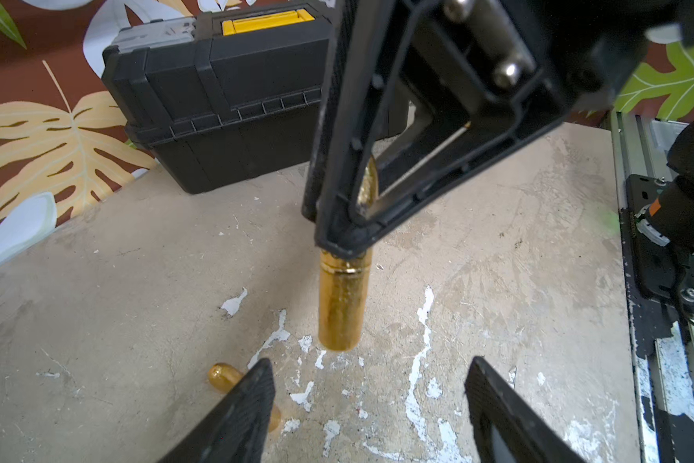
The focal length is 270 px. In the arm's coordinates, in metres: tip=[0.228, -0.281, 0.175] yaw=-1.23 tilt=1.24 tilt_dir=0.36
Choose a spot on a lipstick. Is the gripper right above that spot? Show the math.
Lipstick: at (343, 306)
Going straight down, the gripper lands at: (386, 442)
Offset right in the picture ≈ -0.011 m
Offset up in the picture ≈ 0.017 m
Picture right, in the arm's axes = (cos(yaw), sin(yaw)) = (cos(-1.23), sin(-1.23)) = (0.334, -0.942)
Picture up, in the arm's axes = (-sin(yaw), cos(yaw)) = (0.942, 0.334)
Move = offset right × picture right + offset up × picture up = -0.011 × (0.334, -0.942) + 0.017 × (0.942, 0.334) = (0.012, 0.016) m
Target = tip + move = (0.228, -0.281) + (0.012, 0.016) = (0.240, -0.265) m
Distance to move = √(0.012² + 0.016²) = 0.02000 m
Lined up (within 0.02 m)? 0.02000 ≥ 0.02, so no
